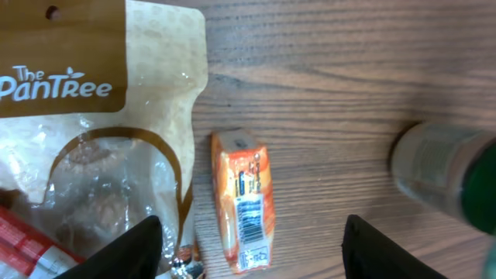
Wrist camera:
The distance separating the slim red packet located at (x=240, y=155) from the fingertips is 4cm.
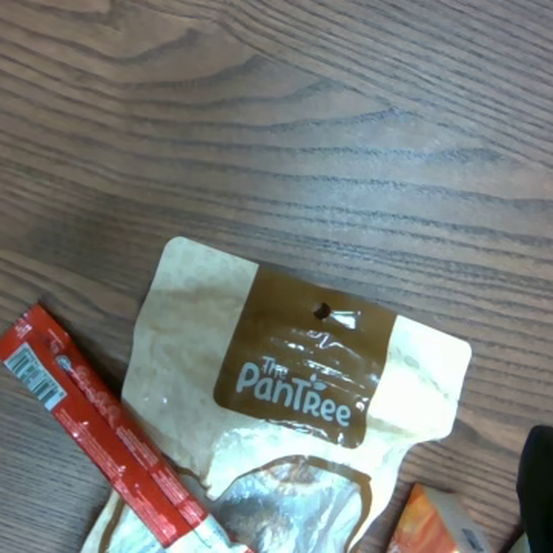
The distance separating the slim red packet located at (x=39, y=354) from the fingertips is 17cm.
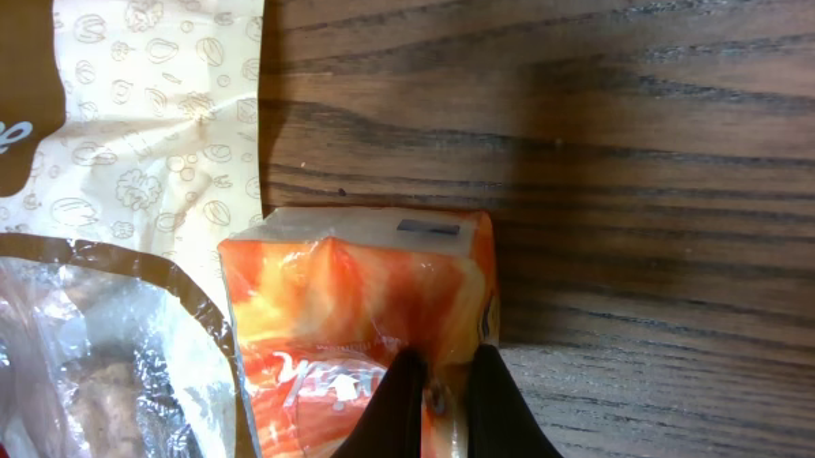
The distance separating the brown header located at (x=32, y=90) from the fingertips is 11cm.
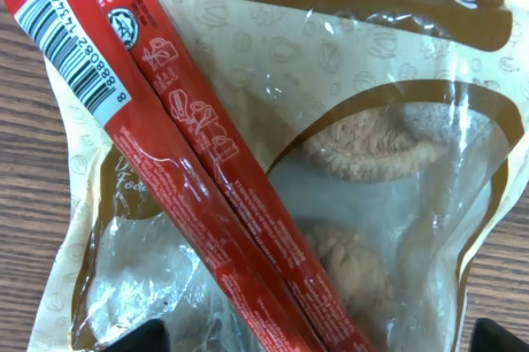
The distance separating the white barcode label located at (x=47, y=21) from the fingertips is 9cm.
